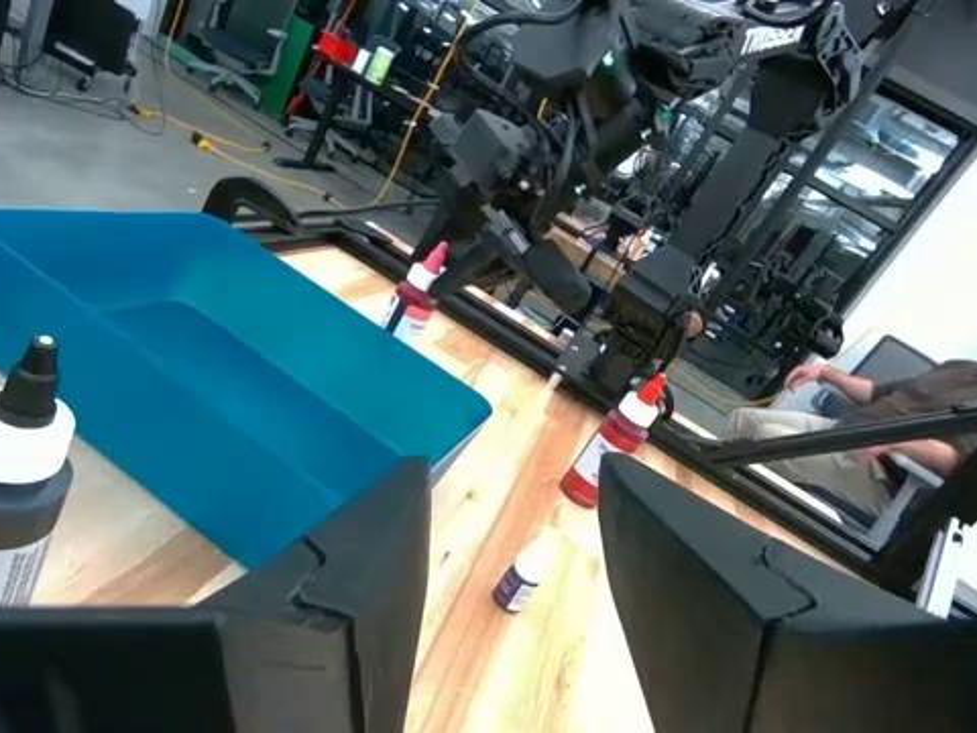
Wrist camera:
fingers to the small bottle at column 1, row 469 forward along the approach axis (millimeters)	60
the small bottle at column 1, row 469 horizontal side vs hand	left
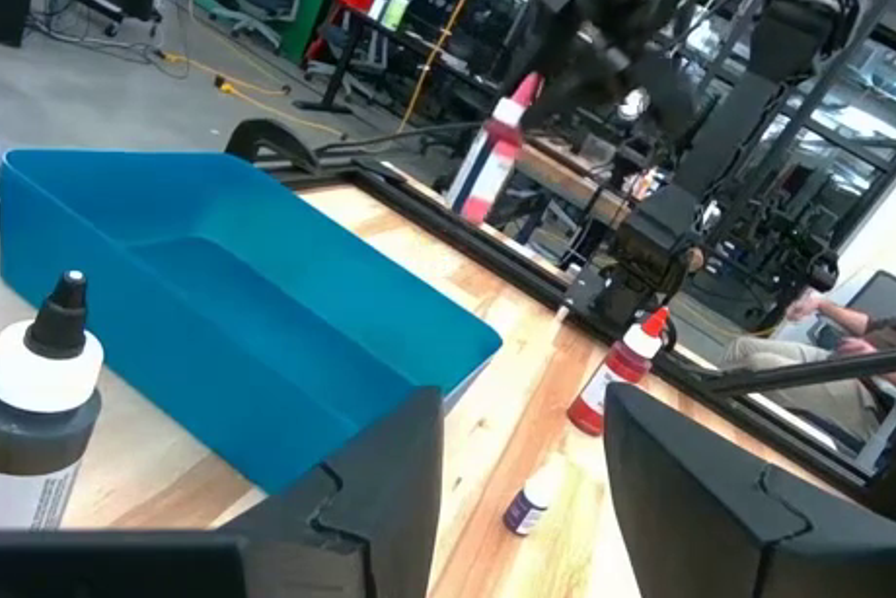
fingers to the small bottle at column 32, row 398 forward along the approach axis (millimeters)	60
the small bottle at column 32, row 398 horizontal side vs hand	left
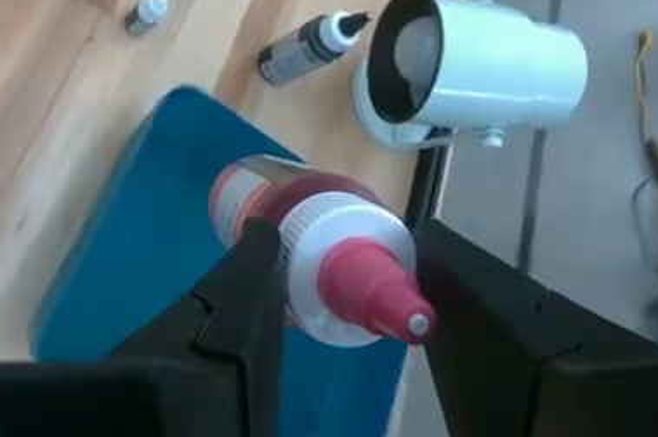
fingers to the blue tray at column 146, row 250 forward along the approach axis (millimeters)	246
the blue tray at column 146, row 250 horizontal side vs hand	left
